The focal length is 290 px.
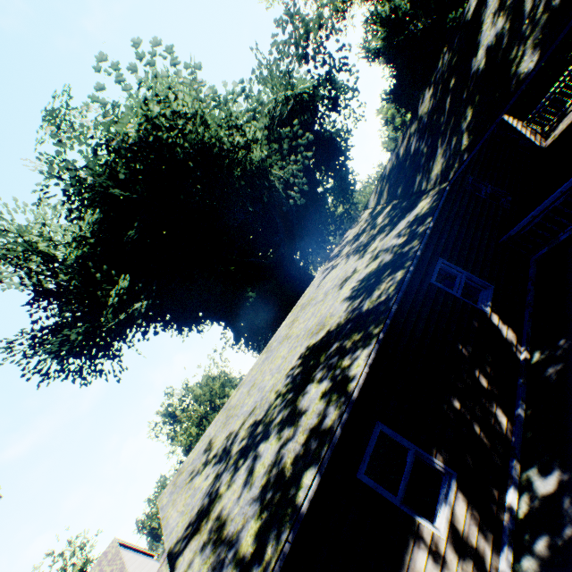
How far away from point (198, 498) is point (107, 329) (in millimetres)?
11504

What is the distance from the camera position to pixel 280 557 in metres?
3.25

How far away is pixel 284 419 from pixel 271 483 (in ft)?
4.10

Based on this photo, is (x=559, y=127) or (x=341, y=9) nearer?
(x=559, y=127)

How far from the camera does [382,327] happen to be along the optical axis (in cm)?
498

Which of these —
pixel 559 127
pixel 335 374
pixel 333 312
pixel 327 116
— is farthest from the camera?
pixel 327 116

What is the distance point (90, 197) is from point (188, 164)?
6.63m

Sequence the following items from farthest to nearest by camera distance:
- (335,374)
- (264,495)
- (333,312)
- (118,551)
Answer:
(118,551) → (333,312) → (335,374) → (264,495)

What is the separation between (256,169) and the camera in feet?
52.4

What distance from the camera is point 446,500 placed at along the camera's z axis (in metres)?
4.92

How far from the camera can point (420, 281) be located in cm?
749

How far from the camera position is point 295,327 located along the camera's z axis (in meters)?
9.76

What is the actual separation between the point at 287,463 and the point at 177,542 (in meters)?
3.12

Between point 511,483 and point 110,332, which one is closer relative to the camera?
point 511,483

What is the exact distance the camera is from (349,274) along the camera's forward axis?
9.02 metres

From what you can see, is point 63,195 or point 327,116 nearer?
point 63,195

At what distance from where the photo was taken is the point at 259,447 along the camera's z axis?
5422mm

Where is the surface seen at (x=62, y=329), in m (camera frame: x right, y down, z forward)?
(-13.17, 2.55, 16.83)

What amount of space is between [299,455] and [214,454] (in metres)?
3.93

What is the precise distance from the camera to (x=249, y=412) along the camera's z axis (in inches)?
287

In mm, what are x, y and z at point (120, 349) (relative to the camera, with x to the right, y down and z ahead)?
(-9583, 3694, 16531)

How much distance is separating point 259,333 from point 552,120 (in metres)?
23.3

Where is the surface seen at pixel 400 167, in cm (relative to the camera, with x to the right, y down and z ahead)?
(477, -492, 1188)
